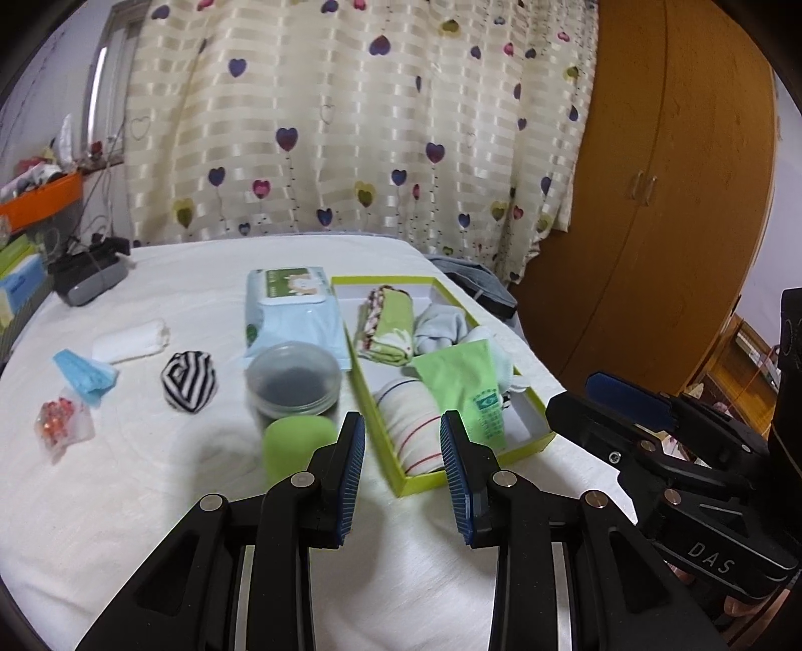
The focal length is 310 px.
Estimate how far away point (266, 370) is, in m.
0.205
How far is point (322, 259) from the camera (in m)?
0.499
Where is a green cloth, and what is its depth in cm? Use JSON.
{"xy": [388, 344], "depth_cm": 29.7}
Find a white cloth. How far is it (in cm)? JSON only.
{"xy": [413, 591], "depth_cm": 14.8}
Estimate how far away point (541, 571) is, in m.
0.044
